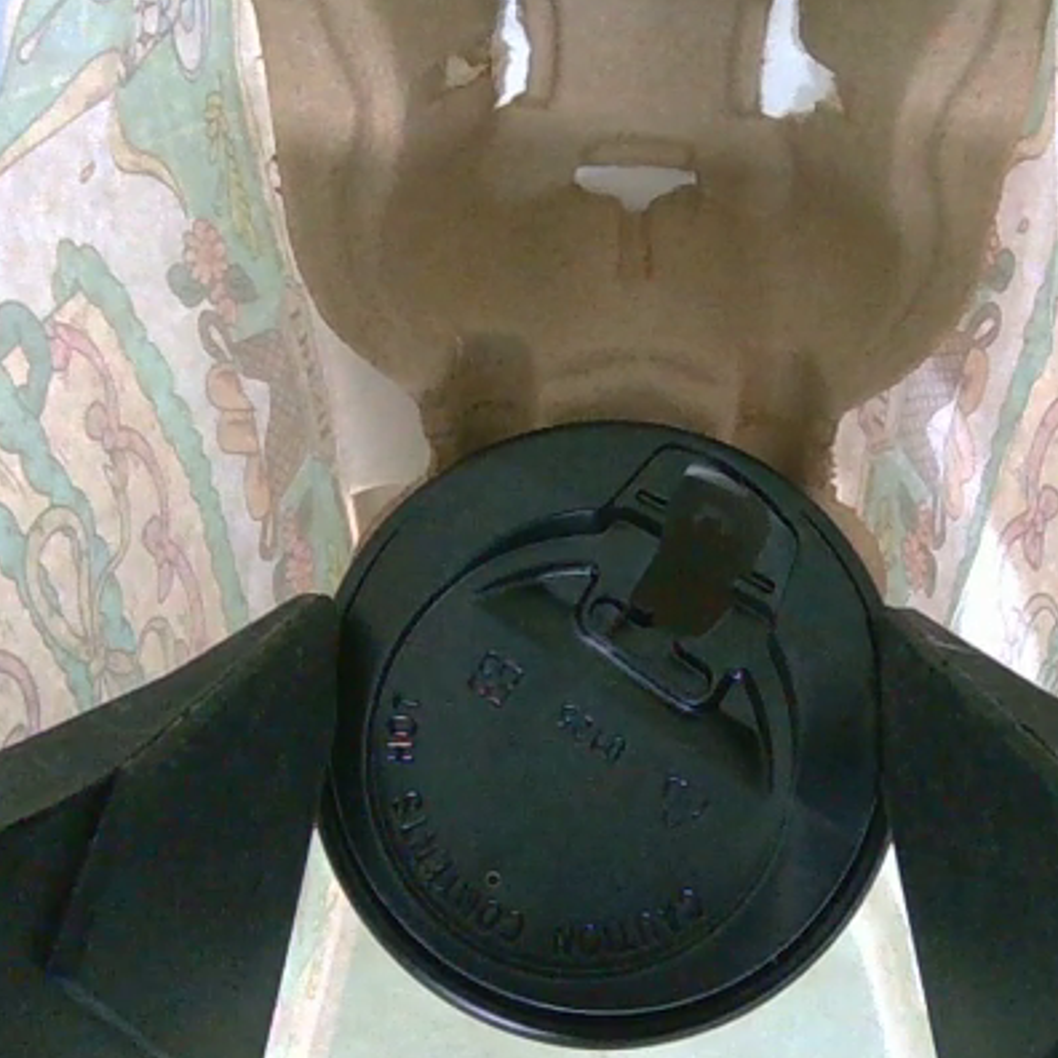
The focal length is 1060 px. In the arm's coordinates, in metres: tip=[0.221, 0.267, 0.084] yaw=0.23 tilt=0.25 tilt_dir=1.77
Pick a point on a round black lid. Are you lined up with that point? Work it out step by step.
Round black lid: pixel (602, 816)
Spot straight below the gripper: (601, 625)
Error right in the picture ≈ 0.001 m
Error up in the picture ≈ -0.008 m
Picture right, in the arm's axes = (cos(yaw), sin(yaw)) = (cos(0.23), sin(0.23)) = (0.974, 0.228)
Picture up, in the arm's axes = (-sin(yaw), cos(yaw)) = (-0.228, 0.974)
Move = error right × picture right + error up × picture up = 0.001 × (0.974, 0.228) + (-0.008) × (-0.228, 0.974) = (0.003, -0.008) m
New position = tip + move = (0.221, 0.267) + (0.003, -0.008) = (0.224, 0.259) m
Length of the move = √(0.003² + (-0.008)²) = 0.009 m
Lined up (within 0.02 m)? 0.009 < 0.02, so yes
